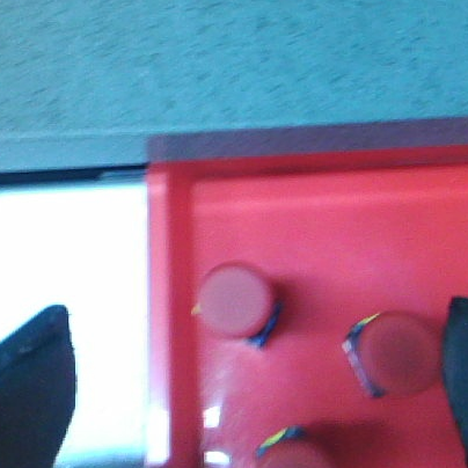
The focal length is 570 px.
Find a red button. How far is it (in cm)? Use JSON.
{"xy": [235, 295], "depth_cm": 27.4}
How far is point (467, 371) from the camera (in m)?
0.104
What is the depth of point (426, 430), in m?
0.321
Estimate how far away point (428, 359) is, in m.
0.262
